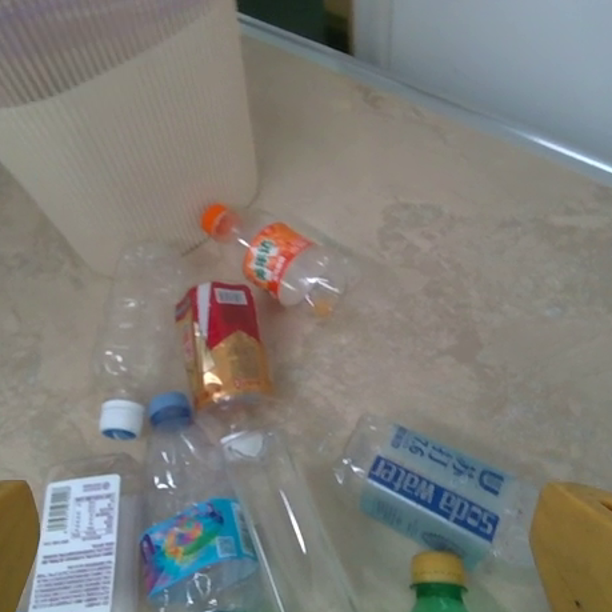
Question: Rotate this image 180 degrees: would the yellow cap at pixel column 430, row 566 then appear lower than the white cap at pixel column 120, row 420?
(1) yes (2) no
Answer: 2

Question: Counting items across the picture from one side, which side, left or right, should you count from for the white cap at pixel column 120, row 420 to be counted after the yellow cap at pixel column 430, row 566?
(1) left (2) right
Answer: 2

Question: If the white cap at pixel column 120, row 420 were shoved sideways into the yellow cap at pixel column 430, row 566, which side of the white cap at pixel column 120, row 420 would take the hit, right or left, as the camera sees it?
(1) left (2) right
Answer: 2

